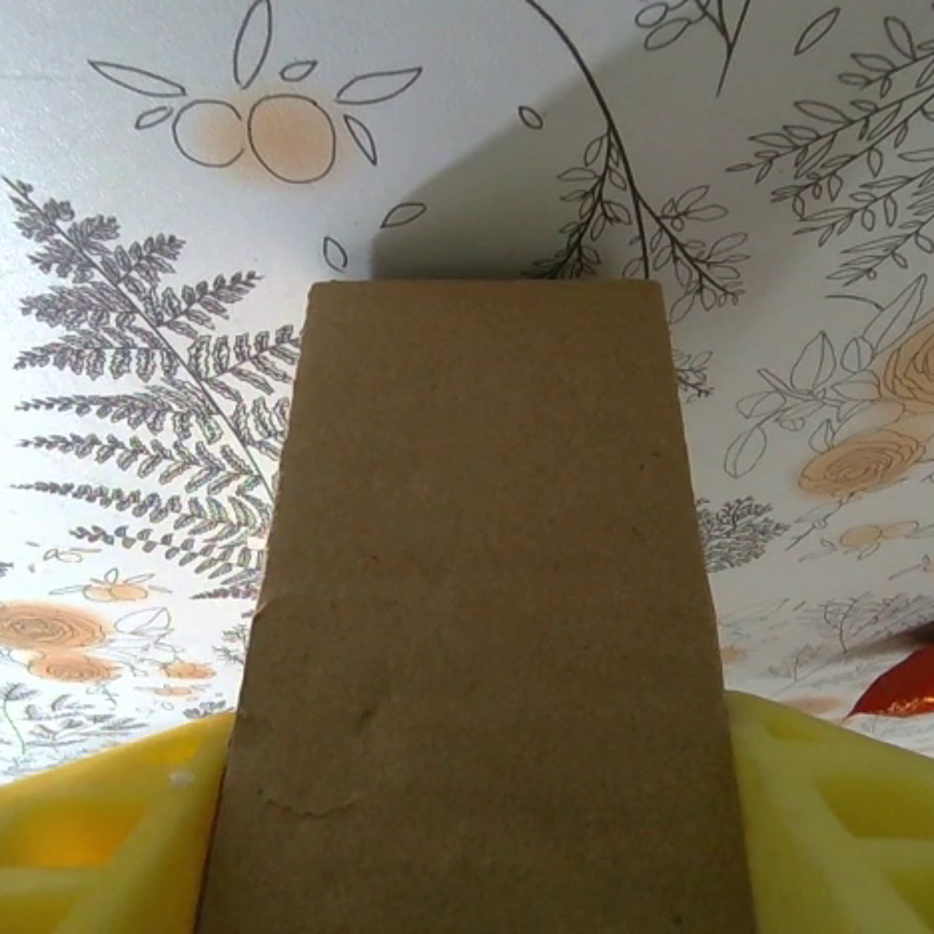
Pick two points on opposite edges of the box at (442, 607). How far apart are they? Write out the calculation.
Real span ~ 4.8 cm
Edges: (260, 607), (711, 607)
Span in pixels = 711 - 260 = 451 px
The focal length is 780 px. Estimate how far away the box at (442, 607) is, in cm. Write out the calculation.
Distance from the camera = focal length * real span / span in pixels = 780 * 4.8 / 451 = 8.3 cm
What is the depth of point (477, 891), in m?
0.070
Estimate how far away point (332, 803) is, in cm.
7.3
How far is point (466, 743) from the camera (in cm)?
7.6
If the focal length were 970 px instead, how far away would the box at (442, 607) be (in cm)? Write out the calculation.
Distance from the camera = focal length * real span / span in pixels = 970 * 4.8 / 451 = 10.3 cm
